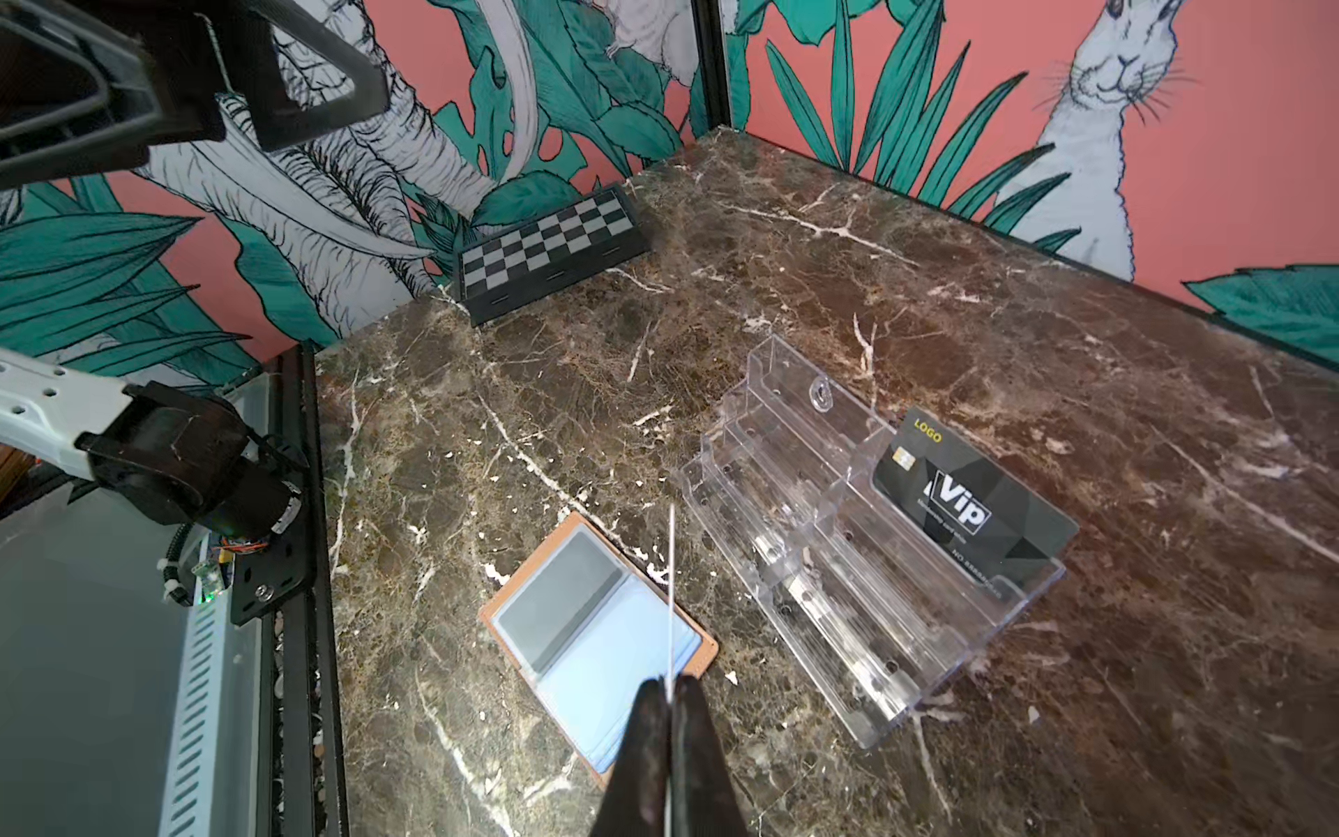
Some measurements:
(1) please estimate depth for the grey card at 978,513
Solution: 230 millimetres
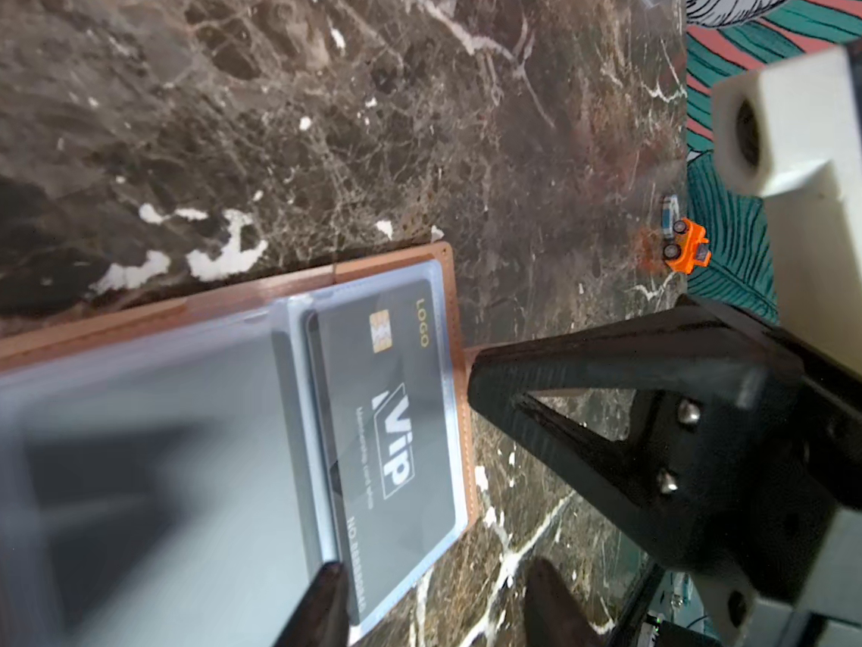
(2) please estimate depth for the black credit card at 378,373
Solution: 155 millimetres
